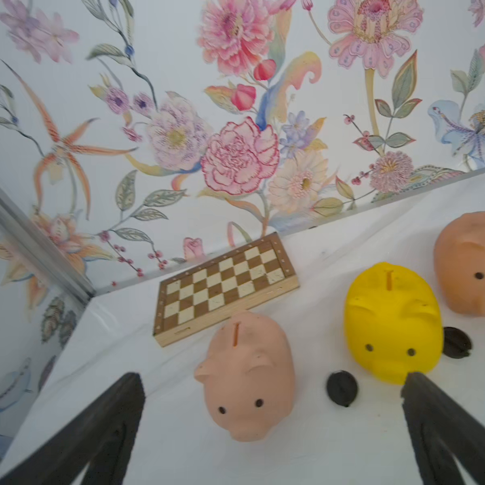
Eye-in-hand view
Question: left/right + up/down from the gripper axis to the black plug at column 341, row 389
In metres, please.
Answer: 0.076 metres to the right, 0.192 metres down

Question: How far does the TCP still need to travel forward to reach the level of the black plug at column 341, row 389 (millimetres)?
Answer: 137 millimetres

